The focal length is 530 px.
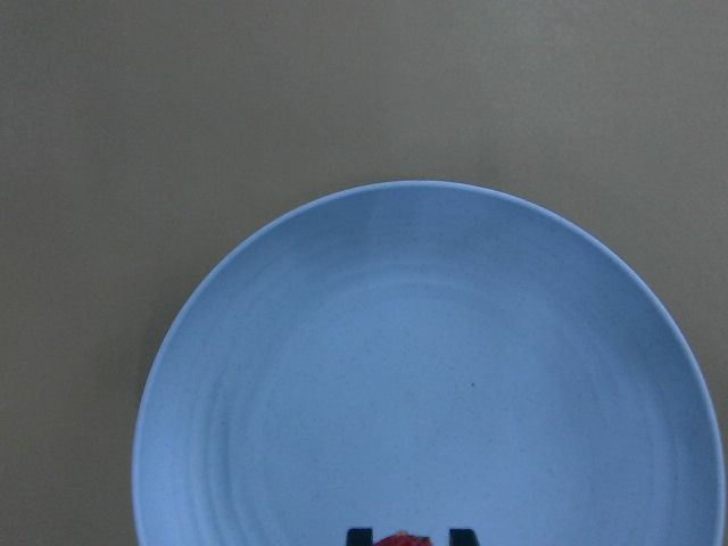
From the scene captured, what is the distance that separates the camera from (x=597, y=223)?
0.23 meters

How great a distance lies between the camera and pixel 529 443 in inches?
8.76

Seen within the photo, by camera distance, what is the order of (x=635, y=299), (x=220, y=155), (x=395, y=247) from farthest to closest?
(x=220, y=155)
(x=395, y=247)
(x=635, y=299)

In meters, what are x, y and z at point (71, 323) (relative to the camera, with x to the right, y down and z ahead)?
(-0.138, 0.024, 0.246)

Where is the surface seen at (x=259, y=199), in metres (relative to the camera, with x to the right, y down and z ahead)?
(-0.049, -0.034, 0.246)

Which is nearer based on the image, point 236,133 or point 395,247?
point 395,247

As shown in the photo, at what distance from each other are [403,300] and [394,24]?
13.3 cm

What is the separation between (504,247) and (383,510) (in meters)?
0.12

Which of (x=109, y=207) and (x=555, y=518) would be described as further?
(x=109, y=207)

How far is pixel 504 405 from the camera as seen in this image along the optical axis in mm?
225

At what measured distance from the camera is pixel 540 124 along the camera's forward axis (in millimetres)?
240

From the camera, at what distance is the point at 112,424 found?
23.8 centimetres

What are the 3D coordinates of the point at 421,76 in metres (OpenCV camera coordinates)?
(0.026, -0.091, 0.247)

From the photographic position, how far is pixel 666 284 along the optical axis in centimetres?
22.8

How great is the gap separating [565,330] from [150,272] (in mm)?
188

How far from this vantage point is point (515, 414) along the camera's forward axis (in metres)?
0.22

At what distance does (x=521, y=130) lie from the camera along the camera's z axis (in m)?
0.24

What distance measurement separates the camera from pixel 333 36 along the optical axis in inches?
9.96

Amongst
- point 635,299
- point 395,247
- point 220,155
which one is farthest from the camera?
point 220,155

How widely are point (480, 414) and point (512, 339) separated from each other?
3.5 cm

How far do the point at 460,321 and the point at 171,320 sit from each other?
0.432 feet

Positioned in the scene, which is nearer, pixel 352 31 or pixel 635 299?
pixel 635 299

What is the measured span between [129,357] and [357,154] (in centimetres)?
14.1
